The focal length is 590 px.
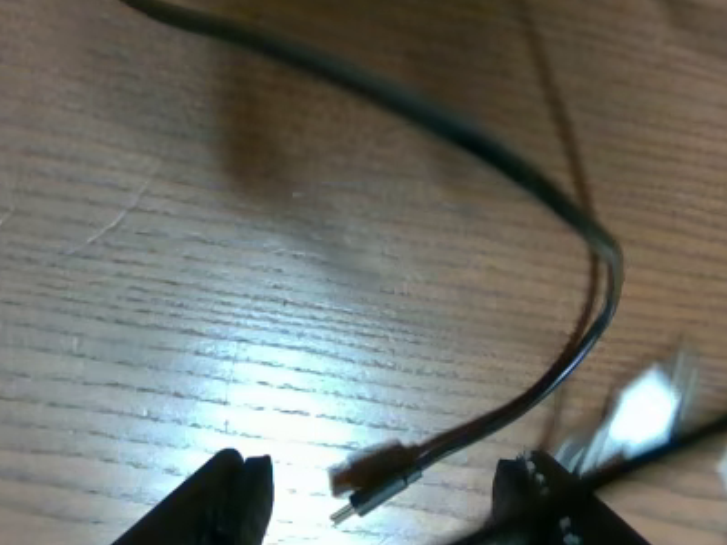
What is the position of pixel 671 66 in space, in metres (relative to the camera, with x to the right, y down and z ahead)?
(0.077, -0.052, 0.144)

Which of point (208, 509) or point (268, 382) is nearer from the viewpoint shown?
point (208, 509)

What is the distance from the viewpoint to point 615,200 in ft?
0.501

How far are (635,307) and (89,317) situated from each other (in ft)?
0.472

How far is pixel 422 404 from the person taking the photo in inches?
6.44

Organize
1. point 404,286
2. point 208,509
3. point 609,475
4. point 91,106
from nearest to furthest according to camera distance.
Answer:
point 208,509 < point 91,106 < point 404,286 < point 609,475

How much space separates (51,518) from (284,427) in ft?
0.220

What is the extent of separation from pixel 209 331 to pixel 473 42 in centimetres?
9.5

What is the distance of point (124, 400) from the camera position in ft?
0.501

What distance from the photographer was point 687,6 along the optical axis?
0.461 feet

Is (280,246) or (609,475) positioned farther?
(609,475)

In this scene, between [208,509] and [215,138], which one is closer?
[208,509]

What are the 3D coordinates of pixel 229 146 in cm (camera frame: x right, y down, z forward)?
(-3.1, -2.9, 13.8)

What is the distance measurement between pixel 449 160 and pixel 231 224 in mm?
55

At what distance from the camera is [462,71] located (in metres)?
0.139

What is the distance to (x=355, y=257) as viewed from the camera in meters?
0.149

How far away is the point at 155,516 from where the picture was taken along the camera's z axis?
0.070 metres

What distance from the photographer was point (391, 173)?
0.472 feet

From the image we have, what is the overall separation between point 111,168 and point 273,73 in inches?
1.68

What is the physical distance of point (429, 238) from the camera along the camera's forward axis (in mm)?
150

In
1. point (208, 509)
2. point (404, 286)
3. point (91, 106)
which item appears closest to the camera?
point (208, 509)

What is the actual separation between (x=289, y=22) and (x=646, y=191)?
99mm

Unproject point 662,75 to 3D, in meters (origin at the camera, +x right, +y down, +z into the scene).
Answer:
(0.075, -0.049, 0.145)
